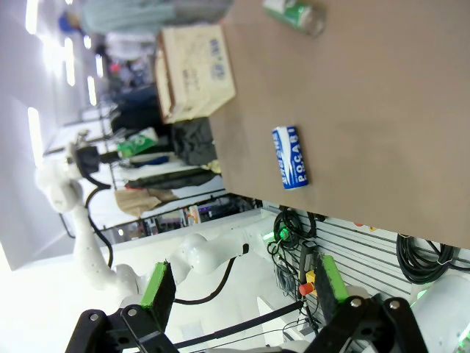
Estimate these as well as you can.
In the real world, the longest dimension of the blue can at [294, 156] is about 5.1 in.
